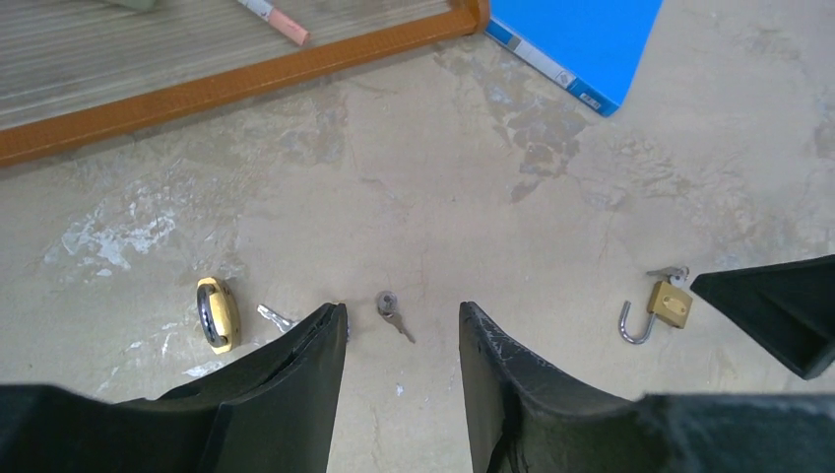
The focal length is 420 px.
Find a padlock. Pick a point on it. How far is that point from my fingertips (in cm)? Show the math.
Where the fingertips would meet: pixel (401, 312), depth: about 14.8 cm
Padlock: pixel (671, 301), depth: about 38.1 cm
Ahead = object depth - fingertip depth = 38.1 - 14.8 = 23.3 cm
Right of the fingertips: about 23.2 cm
Down from the fingertips: about 3.0 cm
Total distance = sqrt(ahead^2 + right^2 + down^2) = sqrt(23.3^2 + 23.2^2 + 3.0^2) = 33.0 cm
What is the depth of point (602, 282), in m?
0.379
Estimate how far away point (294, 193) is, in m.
0.323
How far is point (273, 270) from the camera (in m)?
0.310
